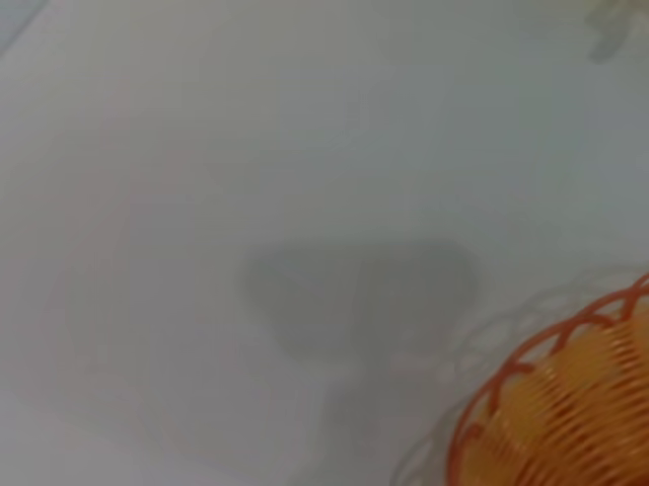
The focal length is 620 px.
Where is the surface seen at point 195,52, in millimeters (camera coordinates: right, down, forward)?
(-80, -127, 406)

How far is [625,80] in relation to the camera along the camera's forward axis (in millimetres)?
346

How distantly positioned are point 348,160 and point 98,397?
0.584 feet

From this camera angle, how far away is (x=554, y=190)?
317 mm

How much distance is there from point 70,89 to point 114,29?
0.183ft

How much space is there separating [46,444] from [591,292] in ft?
0.863

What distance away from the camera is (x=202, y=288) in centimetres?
31.9

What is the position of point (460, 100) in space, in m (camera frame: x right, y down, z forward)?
(0.082, -0.083, 0.355)

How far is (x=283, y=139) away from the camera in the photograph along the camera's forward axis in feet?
1.183

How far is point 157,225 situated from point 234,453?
13.4 centimetres

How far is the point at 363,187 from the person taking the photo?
33.5 cm

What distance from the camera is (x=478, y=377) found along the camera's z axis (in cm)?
27.7

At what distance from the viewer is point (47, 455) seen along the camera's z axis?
0.946 feet

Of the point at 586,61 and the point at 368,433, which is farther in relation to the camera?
the point at 586,61

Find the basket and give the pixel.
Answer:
[572, 405]

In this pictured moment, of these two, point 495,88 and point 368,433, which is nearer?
point 368,433

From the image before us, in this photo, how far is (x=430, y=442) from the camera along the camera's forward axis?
26.6 centimetres
